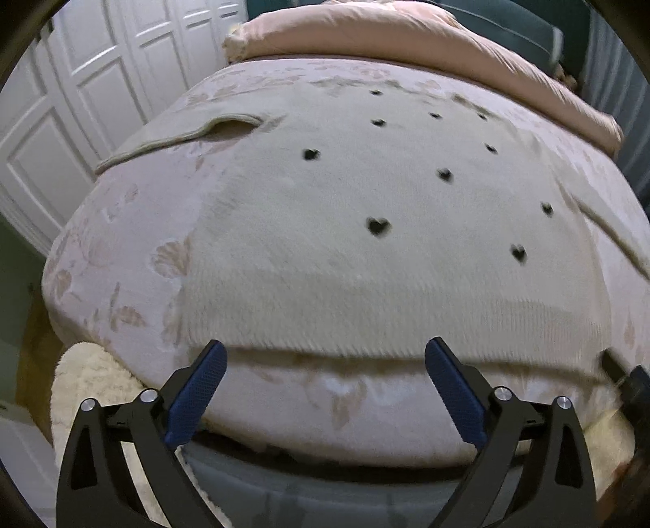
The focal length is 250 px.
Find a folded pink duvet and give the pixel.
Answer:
(406, 36)

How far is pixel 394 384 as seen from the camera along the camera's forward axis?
0.550 ft

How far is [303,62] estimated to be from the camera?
53.0 centimetres

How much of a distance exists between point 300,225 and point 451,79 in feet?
2.371

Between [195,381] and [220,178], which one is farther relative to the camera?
[220,178]

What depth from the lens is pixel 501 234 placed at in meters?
0.218

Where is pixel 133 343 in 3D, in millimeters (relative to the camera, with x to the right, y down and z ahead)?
(-181, 65, 177)

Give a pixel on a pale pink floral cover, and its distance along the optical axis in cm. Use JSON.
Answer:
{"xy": [122, 260], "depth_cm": 21.4}

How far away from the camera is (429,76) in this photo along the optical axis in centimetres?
50.5

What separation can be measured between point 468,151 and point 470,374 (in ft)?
1.157

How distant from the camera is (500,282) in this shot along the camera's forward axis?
7.68 inches

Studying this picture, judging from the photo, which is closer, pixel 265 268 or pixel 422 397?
pixel 422 397

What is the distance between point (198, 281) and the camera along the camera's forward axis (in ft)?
0.666

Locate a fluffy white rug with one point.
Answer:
(90, 386)

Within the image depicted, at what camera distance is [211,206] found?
0.246 m

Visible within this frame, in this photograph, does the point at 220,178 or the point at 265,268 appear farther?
the point at 220,178

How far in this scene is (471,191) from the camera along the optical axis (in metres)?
0.251

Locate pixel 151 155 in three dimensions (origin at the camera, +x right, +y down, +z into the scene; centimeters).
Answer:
(-29.2, -19.6, 30.8)

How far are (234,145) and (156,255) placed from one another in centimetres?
19.0

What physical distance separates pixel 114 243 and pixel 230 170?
175 millimetres
